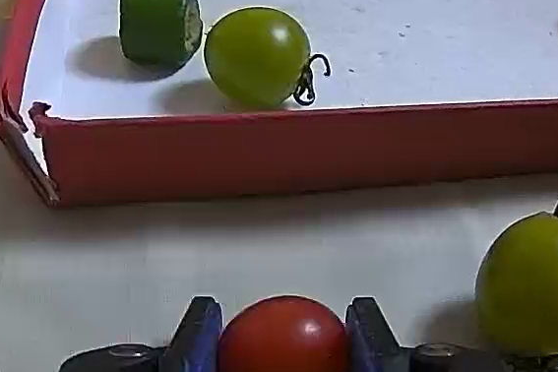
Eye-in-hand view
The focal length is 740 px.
**In this frame rotated by 180 degrees, is the green tomato at (259, 50) to the right or left of the green chunk at (160, 19)?**
left

**If a cover slid in from the right edge of the image, would the green chunk at (160, 19) be hidden before or after the green tomato at (259, 50)?**
after

**If I poke the tray at (466, 55) on its left side, will it slide toward the centre of the photo?**
no

